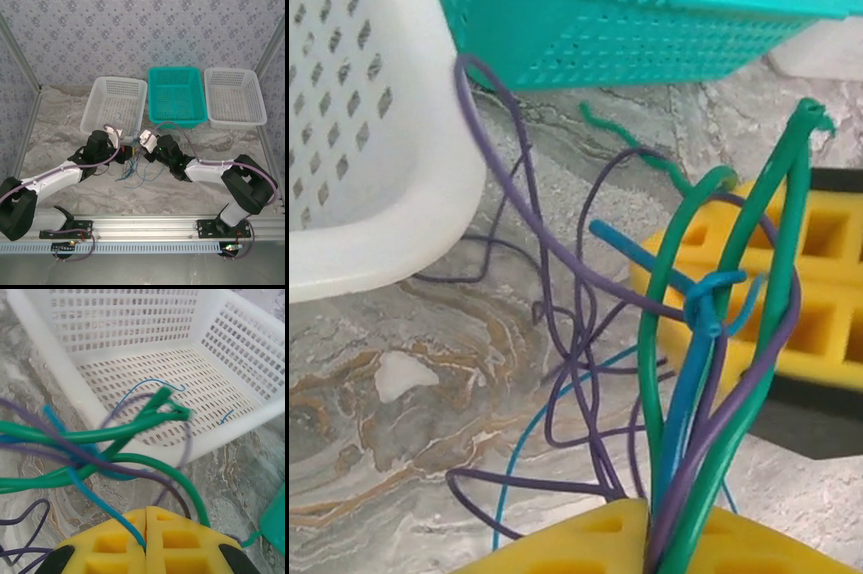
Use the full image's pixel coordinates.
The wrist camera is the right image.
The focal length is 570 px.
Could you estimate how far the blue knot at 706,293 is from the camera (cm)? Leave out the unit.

8.2

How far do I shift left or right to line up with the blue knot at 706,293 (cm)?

right by 0.7

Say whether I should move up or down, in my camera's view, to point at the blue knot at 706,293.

up

